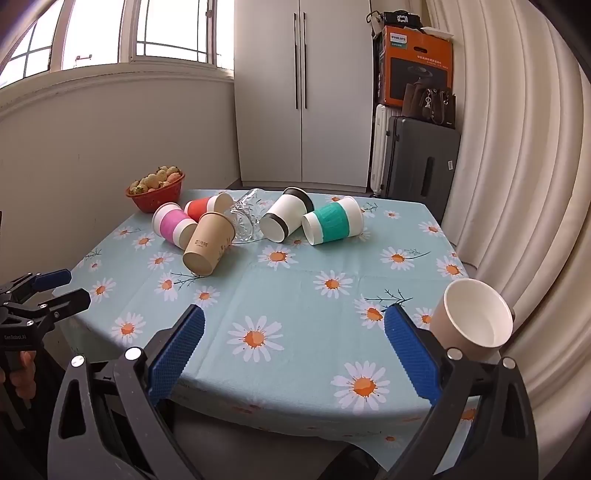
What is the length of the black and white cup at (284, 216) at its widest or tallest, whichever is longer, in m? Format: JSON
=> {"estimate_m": 0.111}
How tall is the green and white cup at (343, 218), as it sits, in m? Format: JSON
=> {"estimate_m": 0.066}
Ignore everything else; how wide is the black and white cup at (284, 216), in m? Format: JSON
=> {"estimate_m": 0.062}
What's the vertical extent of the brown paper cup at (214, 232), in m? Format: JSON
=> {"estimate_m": 0.064}
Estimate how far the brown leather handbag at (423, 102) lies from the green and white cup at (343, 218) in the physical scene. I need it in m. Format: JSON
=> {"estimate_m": 1.029}
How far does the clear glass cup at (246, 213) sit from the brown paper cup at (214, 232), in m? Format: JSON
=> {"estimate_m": 0.071}
